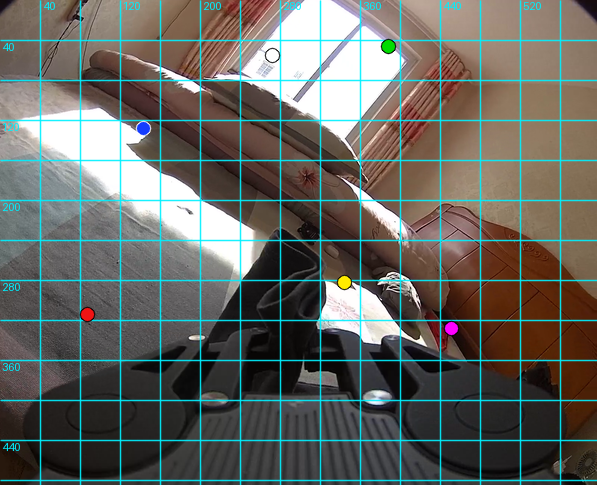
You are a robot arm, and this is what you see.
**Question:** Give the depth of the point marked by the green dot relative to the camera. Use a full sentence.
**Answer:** The point marked by the green dot has a depth from the camera of 219.6 centimeters.

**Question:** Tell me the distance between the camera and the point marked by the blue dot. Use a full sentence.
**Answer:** The camera's distance to the point marked by the blue dot comes out to 70.0 centimeters.

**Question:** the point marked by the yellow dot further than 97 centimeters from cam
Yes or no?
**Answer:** no

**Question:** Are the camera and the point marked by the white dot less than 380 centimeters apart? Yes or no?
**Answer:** yes

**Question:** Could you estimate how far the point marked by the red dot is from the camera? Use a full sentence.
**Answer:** In this image, the depth of the point marked by the red dot is roughly 20.6 centimeters.

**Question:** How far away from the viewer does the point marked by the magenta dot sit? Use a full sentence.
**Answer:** Measured from the camera, the point marked by the magenta dot is 116.9 centimeters away.

